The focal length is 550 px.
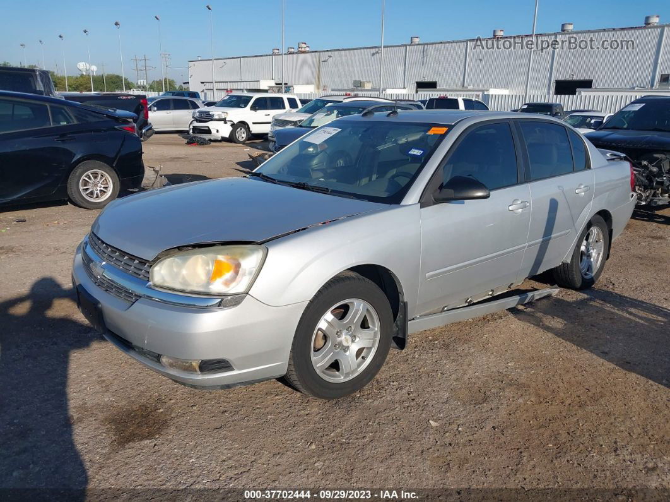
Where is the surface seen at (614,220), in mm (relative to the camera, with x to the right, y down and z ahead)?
(2776, -301, 5473)

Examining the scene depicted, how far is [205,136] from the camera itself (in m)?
19.0

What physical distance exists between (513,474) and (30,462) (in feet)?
7.68

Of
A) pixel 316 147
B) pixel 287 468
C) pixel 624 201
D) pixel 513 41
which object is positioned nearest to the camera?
pixel 287 468

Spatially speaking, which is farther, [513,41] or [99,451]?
[513,41]

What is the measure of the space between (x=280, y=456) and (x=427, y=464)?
74 cm

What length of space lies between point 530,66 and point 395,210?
3471 cm

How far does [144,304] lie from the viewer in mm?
2811

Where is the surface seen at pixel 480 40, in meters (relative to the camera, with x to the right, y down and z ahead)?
(11.08, -16.05, 41.94)

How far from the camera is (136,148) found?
8125 mm

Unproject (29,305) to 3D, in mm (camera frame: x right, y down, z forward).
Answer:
(-2479, 446, 4473)

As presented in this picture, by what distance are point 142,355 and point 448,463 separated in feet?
5.51

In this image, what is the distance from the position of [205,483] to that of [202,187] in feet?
7.14

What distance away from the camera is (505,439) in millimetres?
2971

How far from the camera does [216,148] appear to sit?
17875 millimetres

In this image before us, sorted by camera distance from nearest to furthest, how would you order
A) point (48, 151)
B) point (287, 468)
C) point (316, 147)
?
point (287, 468)
point (316, 147)
point (48, 151)

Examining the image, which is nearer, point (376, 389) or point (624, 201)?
point (376, 389)

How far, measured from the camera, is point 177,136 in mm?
22500

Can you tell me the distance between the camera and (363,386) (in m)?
3.38

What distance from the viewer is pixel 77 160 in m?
7.56

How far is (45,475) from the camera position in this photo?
2.57 m

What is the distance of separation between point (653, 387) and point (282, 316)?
252 centimetres

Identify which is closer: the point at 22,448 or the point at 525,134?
the point at 22,448
